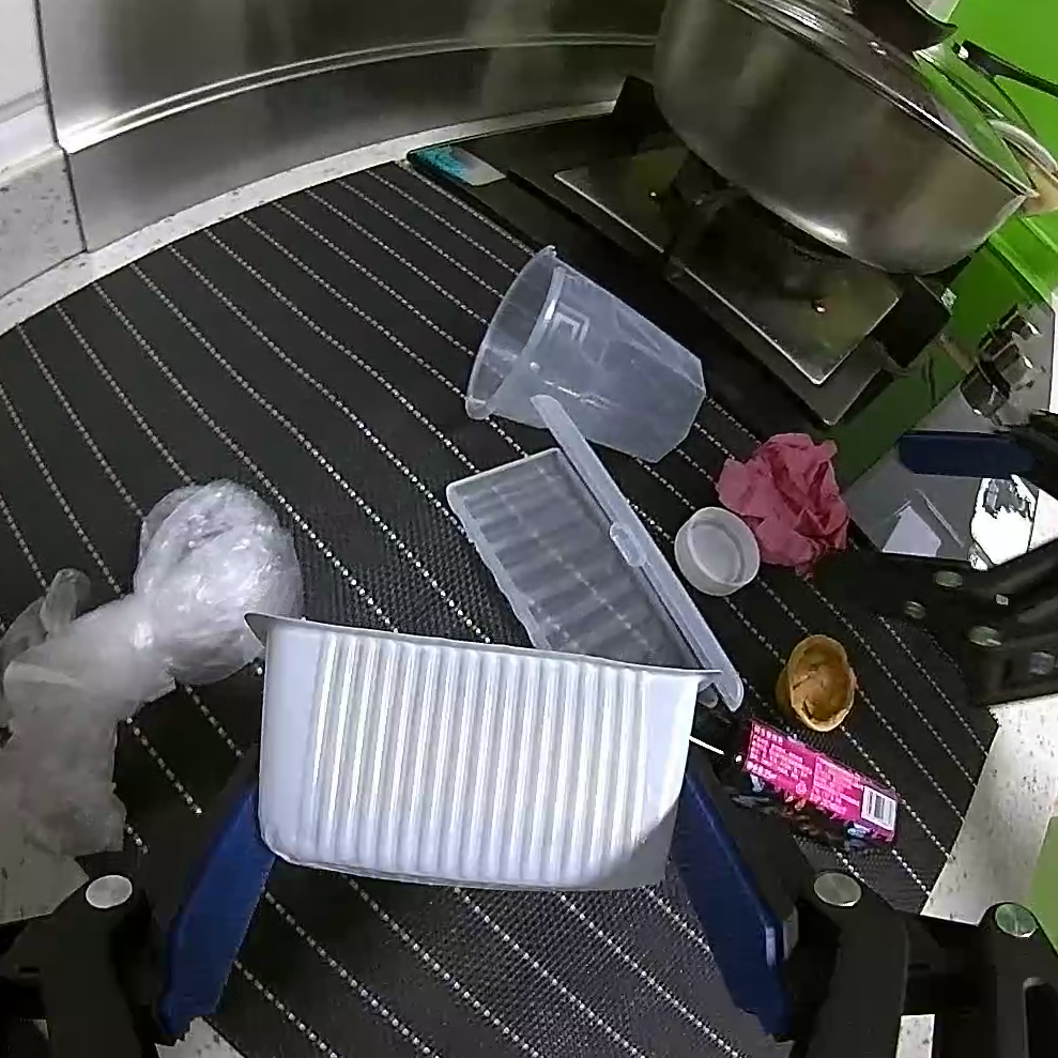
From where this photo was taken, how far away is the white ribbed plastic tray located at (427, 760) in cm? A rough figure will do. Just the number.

10

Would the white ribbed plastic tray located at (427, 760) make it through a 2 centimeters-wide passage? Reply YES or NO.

NO

